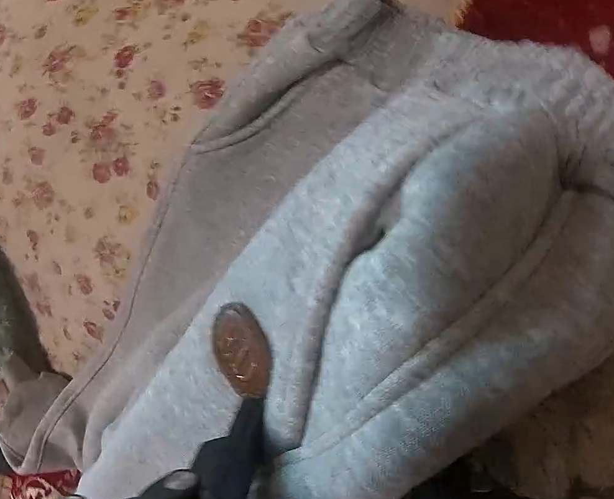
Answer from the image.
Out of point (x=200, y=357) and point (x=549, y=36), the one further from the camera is point (x=549, y=36).
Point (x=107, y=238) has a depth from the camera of 14.0 inches.
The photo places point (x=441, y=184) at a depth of 3.0 inches.
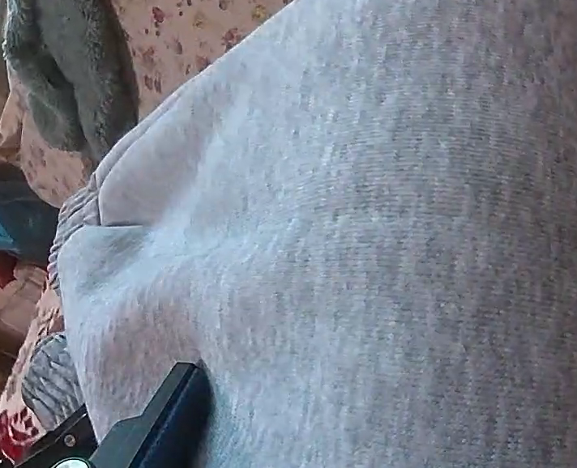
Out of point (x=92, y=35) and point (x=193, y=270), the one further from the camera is point (x=92, y=35).
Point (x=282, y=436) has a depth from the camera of 3.2 inches.
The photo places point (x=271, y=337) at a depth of 3.4 inches.
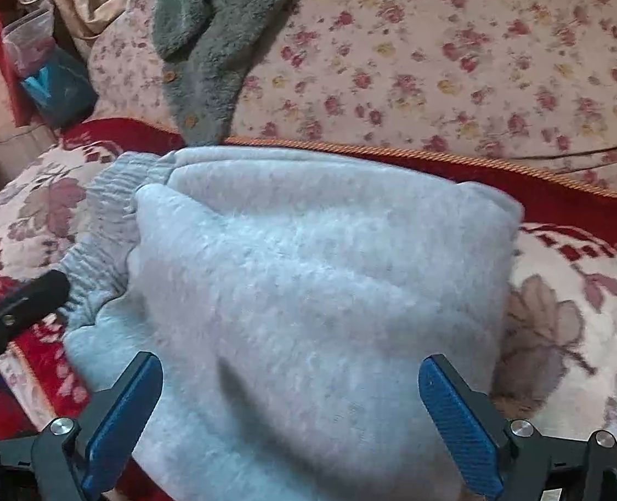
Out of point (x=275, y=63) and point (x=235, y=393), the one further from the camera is point (x=275, y=63).
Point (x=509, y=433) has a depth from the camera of 2.5 inches.
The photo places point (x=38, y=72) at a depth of 26.0 inches.
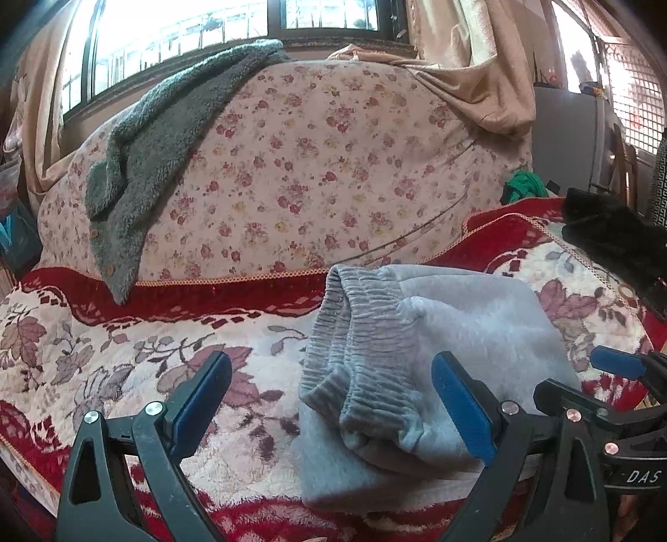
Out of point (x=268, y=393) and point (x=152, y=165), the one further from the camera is point (x=152, y=165).
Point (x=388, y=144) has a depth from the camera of 21.0 inches.
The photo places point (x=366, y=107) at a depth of 19.6 inches.
